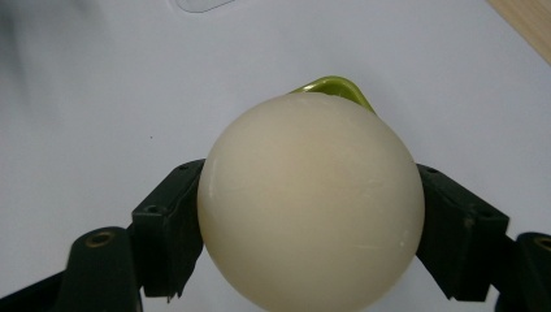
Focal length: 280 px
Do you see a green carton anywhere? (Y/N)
N

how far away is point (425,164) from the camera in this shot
21.8 cm

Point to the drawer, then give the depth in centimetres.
no drawer in this image

